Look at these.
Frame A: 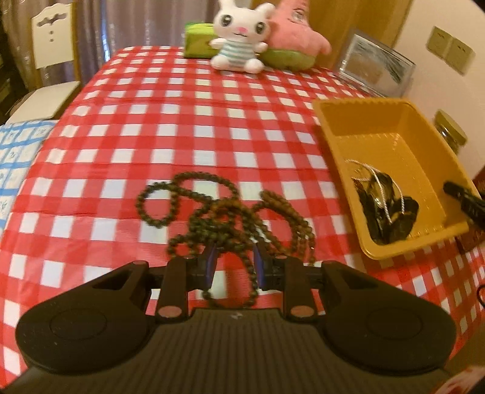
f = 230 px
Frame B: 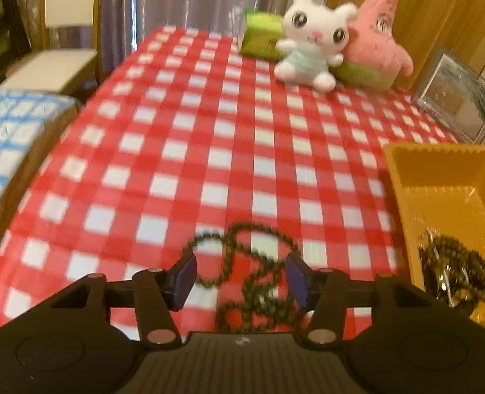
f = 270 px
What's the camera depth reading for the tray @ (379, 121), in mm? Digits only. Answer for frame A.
336
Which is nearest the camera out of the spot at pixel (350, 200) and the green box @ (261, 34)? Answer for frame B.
spot at pixel (350, 200)
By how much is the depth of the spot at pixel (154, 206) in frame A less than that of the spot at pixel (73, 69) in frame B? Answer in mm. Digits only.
696
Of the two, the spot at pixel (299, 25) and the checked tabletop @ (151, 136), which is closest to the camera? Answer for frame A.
checked tabletop @ (151, 136)
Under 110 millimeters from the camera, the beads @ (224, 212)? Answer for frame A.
No
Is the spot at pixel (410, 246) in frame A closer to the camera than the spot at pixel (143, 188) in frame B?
Yes
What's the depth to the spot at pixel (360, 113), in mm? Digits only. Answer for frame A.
331
